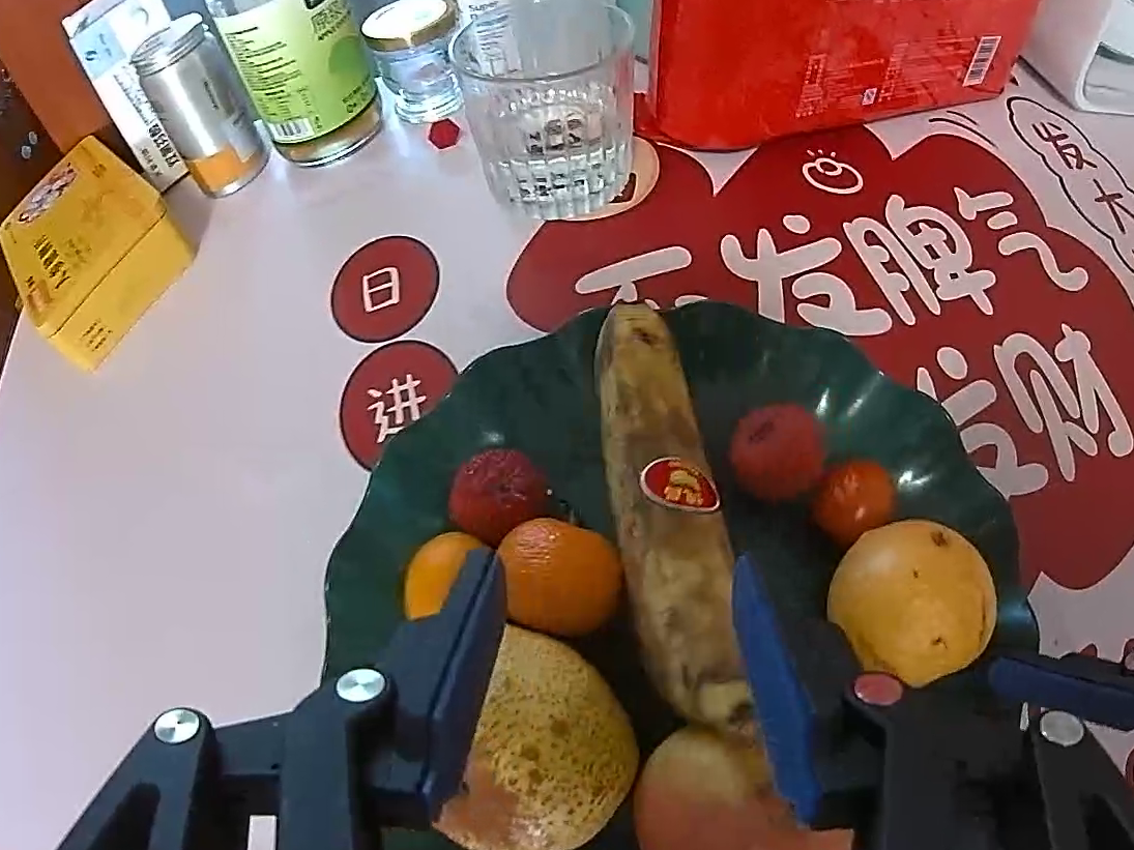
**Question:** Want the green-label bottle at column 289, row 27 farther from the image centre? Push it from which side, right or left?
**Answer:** right

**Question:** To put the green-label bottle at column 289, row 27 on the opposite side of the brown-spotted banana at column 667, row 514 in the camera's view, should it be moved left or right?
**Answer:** right

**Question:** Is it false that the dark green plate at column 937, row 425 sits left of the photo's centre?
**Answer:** yes

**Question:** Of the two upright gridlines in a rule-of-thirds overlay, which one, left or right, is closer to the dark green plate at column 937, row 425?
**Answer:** right

